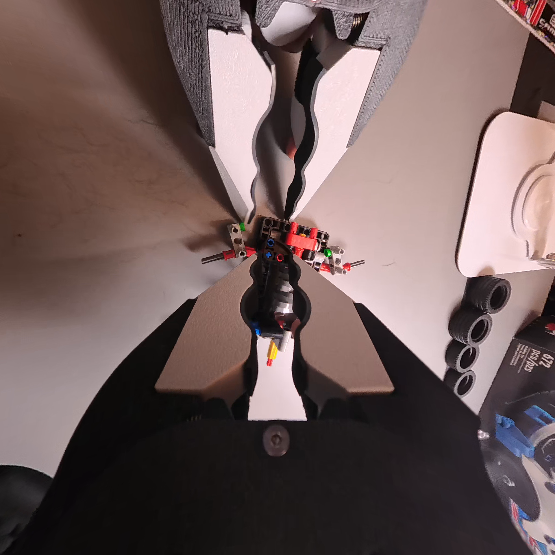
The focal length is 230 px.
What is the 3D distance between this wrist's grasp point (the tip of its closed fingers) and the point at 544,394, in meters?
0.422

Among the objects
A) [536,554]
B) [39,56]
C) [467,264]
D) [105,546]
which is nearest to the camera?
[105,546]

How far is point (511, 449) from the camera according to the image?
0.326 meters

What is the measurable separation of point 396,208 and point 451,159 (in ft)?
0.253

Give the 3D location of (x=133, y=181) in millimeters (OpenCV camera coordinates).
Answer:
(-90, -60, 145)

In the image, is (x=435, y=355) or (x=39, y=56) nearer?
(x=39, y=56)

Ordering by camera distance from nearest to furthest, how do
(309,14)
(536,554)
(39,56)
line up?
(309,14) → (39,56) → (536,554)

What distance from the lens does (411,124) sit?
0.662 ft

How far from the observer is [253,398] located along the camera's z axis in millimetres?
216

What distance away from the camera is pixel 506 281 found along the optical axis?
26.9 cm

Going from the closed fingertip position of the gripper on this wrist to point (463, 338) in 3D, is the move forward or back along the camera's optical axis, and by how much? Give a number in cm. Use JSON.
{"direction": "forward", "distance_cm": 12.3}

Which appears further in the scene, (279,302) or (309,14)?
(279,302)

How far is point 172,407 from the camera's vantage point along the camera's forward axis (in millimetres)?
59

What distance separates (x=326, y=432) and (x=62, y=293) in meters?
0.177

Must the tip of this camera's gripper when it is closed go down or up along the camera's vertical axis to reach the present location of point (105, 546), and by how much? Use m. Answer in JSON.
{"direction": "down", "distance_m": 0.057}

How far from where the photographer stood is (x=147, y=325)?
0.554ft

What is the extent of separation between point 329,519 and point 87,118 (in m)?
0.197

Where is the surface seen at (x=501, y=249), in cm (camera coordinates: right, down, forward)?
(26.9, -3.4, 28.0)

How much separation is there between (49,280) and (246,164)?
140 mm

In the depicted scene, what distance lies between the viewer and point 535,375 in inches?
12.56

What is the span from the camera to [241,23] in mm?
81

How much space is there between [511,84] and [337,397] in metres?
0.348

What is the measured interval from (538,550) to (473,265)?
14.35 inches

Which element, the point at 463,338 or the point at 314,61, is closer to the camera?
the point at 314,61

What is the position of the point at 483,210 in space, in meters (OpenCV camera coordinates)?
(0.225, -0.074, 0.254)

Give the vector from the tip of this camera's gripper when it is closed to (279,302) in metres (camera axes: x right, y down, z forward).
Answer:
(0.001, 0.031, 0.006)

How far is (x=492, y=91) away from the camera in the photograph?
0.731 ft
